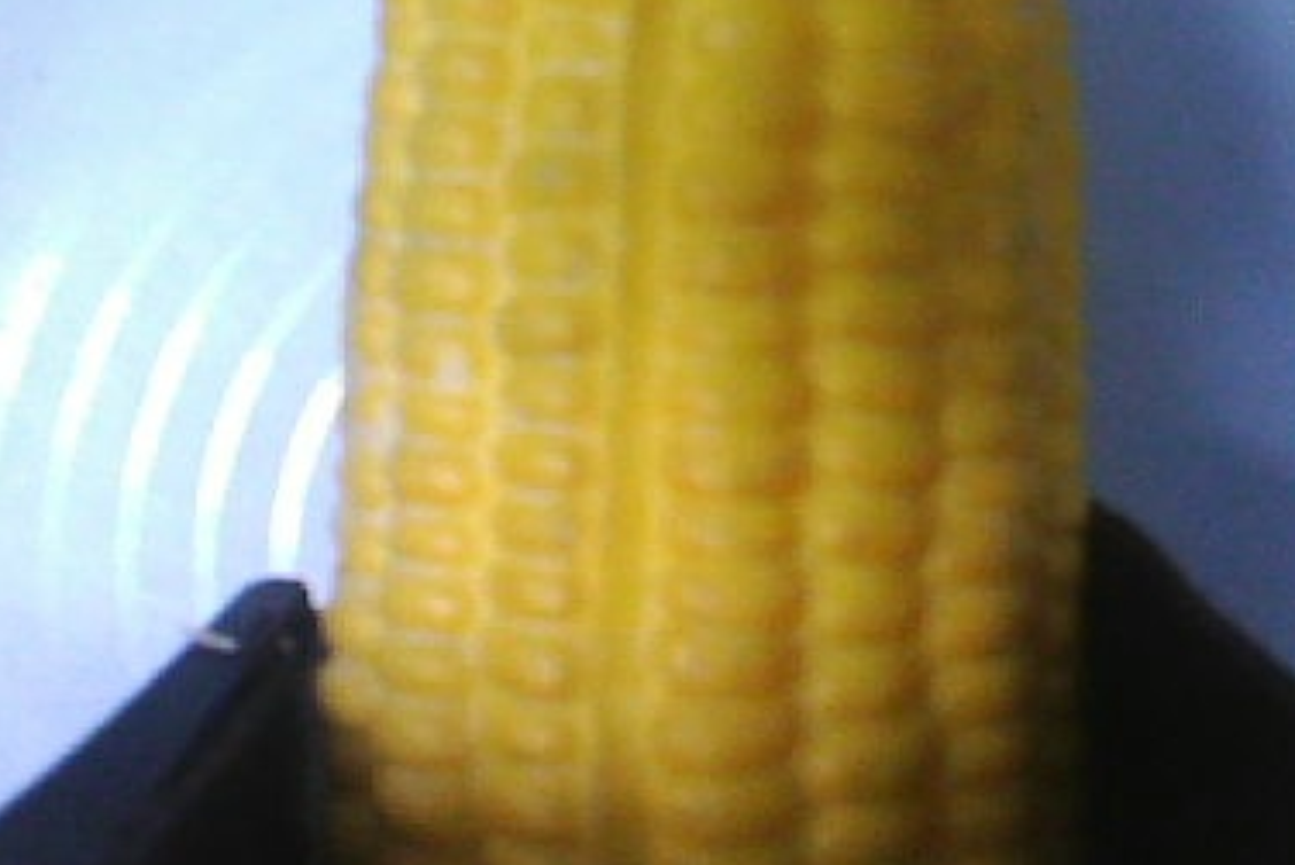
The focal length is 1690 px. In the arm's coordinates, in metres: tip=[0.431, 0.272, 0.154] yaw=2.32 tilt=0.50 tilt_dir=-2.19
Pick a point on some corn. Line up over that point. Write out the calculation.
Corn: pixel (700, 673)
Going straight down, the gripper lands at: (714, 694)
Gap right in the picture ≈ 0.003 m
Gap up in the picture ≈ 0.004 m
Picture right, in the arm's axes = (cos(yaw), sin(yaw)) = (cos(2.32), sin(2.32)) = (-0.681, 0.732)
Picture up, in the arm's axes = (-sin(yaw), cos(yaw)) = (-0.732, -0.681)
Move = gap right · picture right + gap up · picture up = 0.003 · (-0.681, 0.732) + 0.004 · (-0.732, -0.681) = (-0.005, -0.001) m
Goal = tip + move = (0.431, 0.272) + (-0.005, -0.001) = (0.426, 0.271) m
Length of the move = √((-0.005)² + (-0.001)²) = 0.005 m
Lined up already (within 0.02 m)? 0.005 < 0.02, so yes
